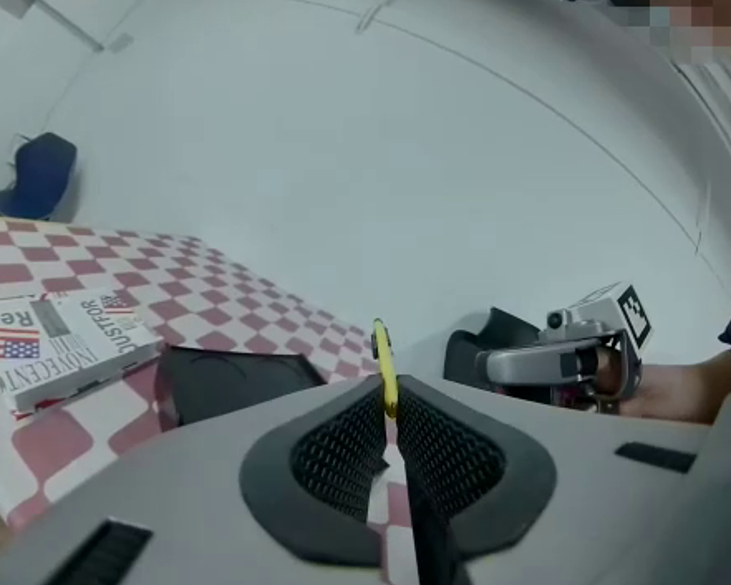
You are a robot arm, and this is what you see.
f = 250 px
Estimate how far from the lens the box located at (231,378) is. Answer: Roughly 0.336 meters from the viewpoint.
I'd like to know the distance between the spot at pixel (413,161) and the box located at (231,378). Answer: Best guess: 0.962 meters.
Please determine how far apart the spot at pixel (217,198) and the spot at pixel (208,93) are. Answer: Straight line: 0.589 meters.
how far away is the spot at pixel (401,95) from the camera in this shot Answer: Looks like 0.873 meters.
